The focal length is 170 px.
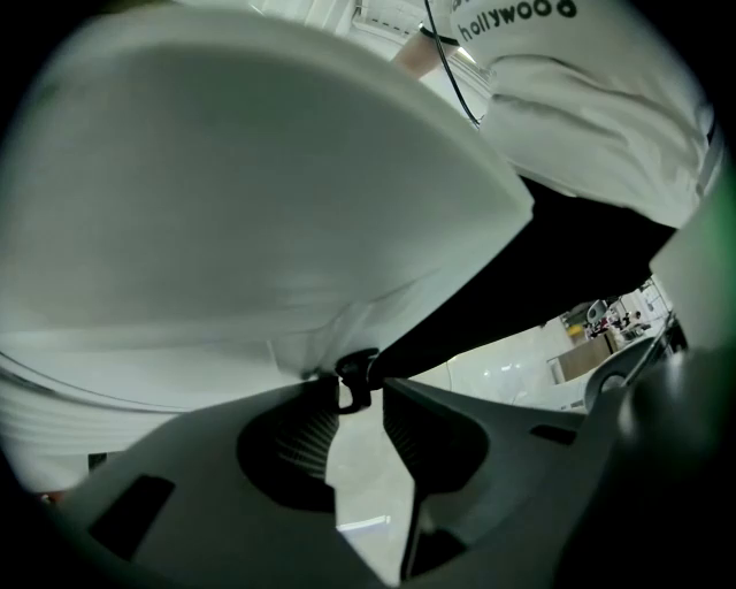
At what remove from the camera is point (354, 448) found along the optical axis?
1.608 feet

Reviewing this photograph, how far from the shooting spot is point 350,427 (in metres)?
0.527

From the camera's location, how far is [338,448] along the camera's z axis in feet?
1.548

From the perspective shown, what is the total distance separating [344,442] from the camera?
1.609ft
